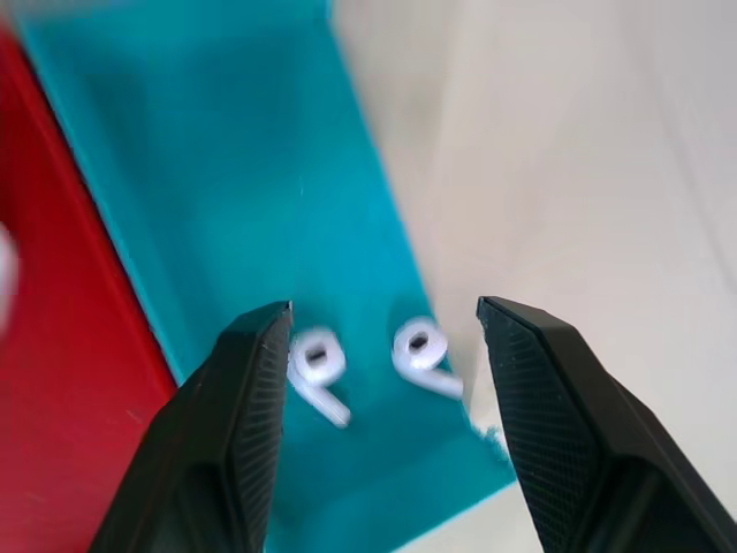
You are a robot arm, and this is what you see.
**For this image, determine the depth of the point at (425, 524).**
16.3 centimetres

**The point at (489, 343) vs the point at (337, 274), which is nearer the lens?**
the point at (489, 343)

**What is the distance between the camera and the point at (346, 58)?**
17.4 centimetres

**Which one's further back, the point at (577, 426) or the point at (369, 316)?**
the point at (369, 316)

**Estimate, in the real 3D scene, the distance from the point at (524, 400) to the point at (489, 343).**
2.3 centimetres

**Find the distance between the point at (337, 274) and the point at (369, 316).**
2.1 centimetres

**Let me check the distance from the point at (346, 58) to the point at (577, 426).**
15.7 centimetres

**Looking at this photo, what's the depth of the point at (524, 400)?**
7.9 centimetres

